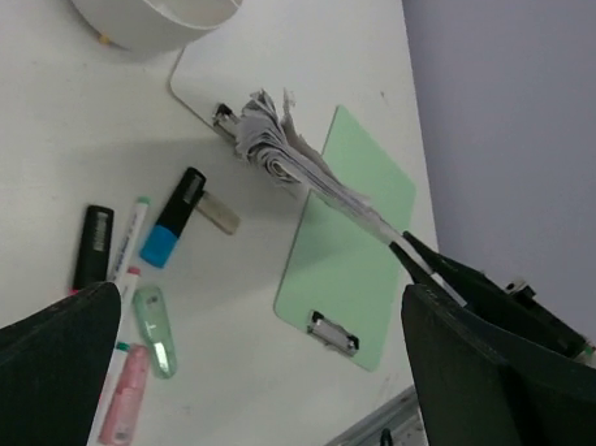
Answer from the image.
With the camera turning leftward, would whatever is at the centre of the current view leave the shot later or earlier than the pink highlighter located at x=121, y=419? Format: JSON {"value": "earlier"}
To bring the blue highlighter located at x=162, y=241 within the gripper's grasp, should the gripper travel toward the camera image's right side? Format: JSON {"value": "no"}
